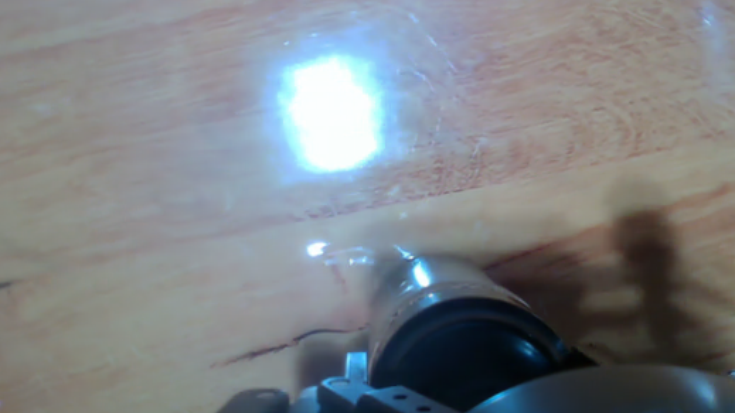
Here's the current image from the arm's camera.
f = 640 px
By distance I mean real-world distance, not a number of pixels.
The Euclidean distance from the spot at pixel [138, 345] to the spot at pixel [483, 84] measures 20.4 centimetres.
In camera coordinates, the spot at pixel [673, 136] has a depth of 29.9 centimetres.
The range from the camera to the spot at pixel [483, 84] is 29.8 centimetres.
The distance between the lens and the spot at pixel [409, 60] is 29.7 centimetres.
The estimated depth of the spot at pixel [138, 345] from the camera is 30.3 centimetres.
From the lens, the spot at pixel [521, 355] is about 18.2 centimetres away.
In camera coordinates, the spot at pixel [429, 60] has a depth of 29.7 centimetres.
